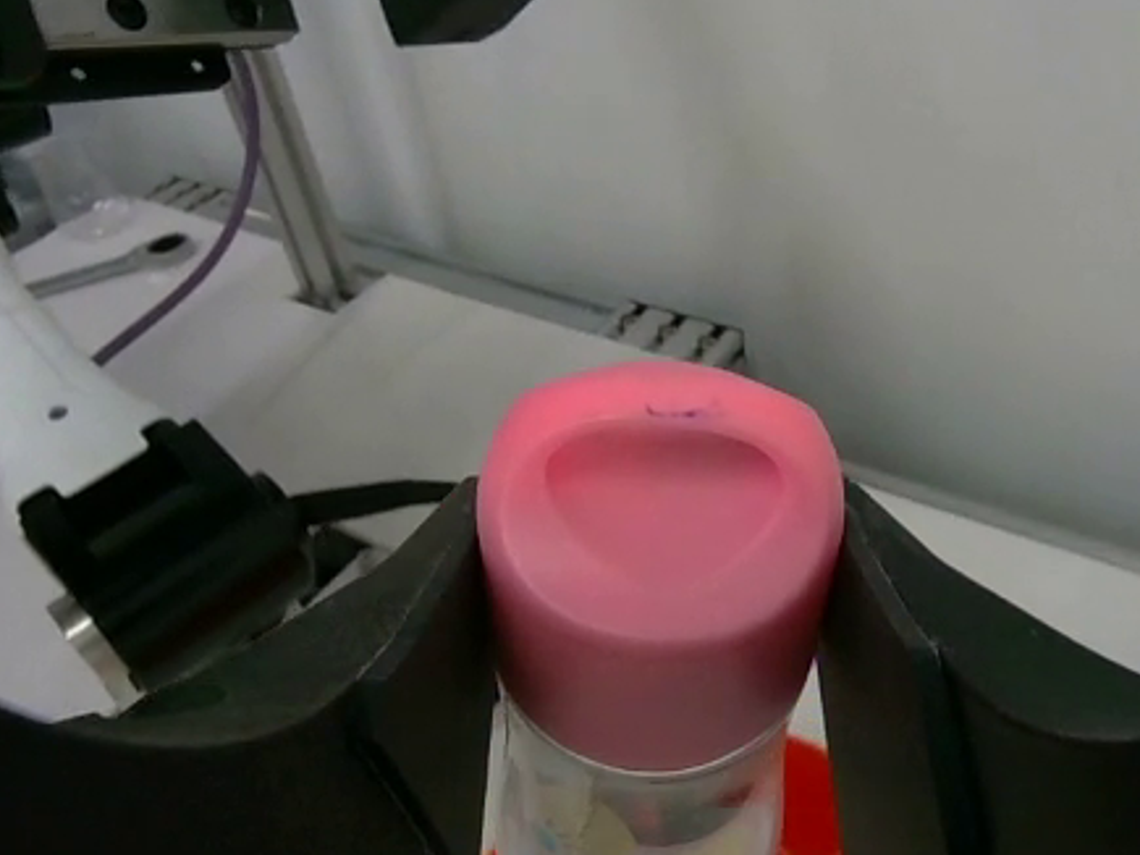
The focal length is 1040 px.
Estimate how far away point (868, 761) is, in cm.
10.6
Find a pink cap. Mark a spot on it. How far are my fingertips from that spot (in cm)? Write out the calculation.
Where the fingertips would meet: pixel (660, 509), depth ≈ 14.9 cm
Pink cap: pixel (656, 497), depth ≈ 11.4 cm
Ahead = object depth - fingertip depth = 11.4 - 14.9 = -3.5 cm
Right of the fingertips ≈ 0.0 cm
Down from the fingertips ≈ -0.6 cm
Distance = √(ahead² + right² + down²) = √((-3.5)² + 0.0² + (-0.6)²) = 3.6 cm
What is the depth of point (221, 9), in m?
0.177
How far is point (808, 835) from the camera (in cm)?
31.8
